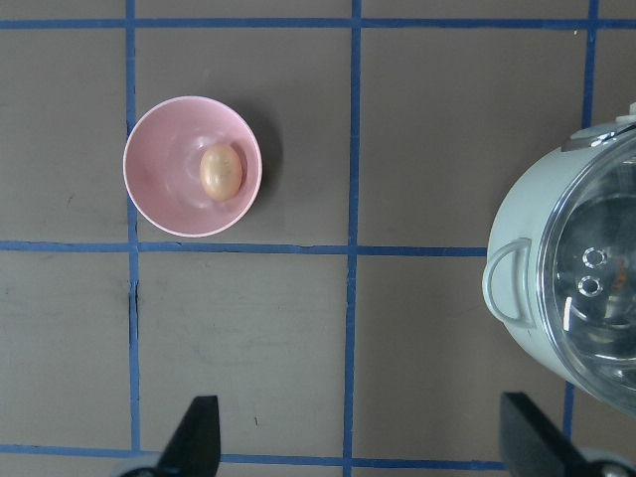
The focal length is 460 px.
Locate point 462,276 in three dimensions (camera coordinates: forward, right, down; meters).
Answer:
(0.493, 0.150, 0.042)

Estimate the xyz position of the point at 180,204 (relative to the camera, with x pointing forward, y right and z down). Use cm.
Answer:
(49.0, -15.1, -3.6)

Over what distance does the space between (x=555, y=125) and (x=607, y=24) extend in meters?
0.114

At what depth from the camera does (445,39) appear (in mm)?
476

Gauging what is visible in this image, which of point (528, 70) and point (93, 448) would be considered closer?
point (528, 70)

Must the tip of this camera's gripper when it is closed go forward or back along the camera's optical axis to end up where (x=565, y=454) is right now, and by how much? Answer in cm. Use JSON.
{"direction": "back", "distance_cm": 5.0}

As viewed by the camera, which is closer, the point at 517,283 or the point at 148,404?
the point at 517,283

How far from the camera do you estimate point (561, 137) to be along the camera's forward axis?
47.8 centimetres

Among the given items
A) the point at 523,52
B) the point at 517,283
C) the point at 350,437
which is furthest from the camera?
the point at 350,437

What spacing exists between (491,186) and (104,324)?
0.449 m

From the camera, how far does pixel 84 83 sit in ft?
1.629

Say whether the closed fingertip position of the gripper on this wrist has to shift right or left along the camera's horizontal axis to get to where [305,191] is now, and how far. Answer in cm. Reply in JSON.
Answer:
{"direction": "left", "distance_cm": 3.0}

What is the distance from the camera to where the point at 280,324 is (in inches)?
19.88

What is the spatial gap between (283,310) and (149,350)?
158 mm

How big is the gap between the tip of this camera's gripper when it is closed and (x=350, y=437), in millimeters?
387

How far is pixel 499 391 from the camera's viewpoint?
49.9 centimetres

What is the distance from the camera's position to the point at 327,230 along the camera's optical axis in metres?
0.496

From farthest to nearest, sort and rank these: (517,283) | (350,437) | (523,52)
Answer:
(350,437), (523,52), (517,283)

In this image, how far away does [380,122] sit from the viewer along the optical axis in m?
0.485

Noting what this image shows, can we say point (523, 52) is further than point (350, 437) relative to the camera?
No

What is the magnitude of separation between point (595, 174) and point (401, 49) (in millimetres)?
233

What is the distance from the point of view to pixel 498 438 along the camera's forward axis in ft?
1.648

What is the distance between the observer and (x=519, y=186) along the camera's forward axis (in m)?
0.445

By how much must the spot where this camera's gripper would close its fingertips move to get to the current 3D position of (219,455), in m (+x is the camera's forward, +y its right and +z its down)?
(-0.013, -0.045, 0.011)

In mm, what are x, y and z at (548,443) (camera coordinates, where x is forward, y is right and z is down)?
(115, 57, 52)

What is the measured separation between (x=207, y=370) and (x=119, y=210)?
0.201 metres

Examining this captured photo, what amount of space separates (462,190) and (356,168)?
0.115 m
